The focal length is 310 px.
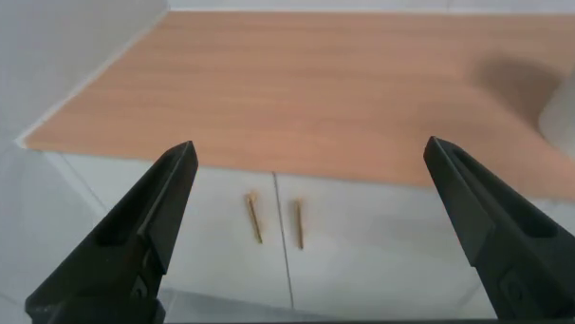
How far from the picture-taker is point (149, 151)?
1.579ft

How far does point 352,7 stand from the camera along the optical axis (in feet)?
2.742

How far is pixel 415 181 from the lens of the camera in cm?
41.5

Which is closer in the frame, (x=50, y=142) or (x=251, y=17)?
(x=50, y=142)

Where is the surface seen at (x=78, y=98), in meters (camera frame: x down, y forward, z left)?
(-0.125, 0.603, 0.412)

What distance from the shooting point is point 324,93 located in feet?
1.857

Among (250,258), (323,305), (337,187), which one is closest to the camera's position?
(337,187)

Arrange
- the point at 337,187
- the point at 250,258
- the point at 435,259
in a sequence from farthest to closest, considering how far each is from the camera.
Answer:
1. the point at 250,258
2. the point at 435,259
3. the point at 337,187

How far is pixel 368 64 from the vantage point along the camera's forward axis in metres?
0.638

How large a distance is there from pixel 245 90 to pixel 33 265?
51.8cm

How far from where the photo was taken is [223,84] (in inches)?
23.81

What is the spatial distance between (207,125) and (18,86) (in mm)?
336

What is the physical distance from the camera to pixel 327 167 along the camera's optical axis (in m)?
0.435

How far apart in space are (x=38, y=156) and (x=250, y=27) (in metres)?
0.545

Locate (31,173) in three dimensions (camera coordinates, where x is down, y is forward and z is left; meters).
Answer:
(0.021, 0.552, 0.463)

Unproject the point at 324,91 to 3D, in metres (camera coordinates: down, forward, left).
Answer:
(-0.130, 0.569, -0.068)

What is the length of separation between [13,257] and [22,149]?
19.0cm

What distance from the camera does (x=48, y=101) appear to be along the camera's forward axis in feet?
1.912

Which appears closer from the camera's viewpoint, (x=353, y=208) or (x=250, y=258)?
(x=353, y=208)

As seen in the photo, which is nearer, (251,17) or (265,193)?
(265,193)

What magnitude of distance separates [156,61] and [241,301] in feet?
2.797

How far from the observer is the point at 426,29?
2.436 feet

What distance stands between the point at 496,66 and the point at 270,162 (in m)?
0.526
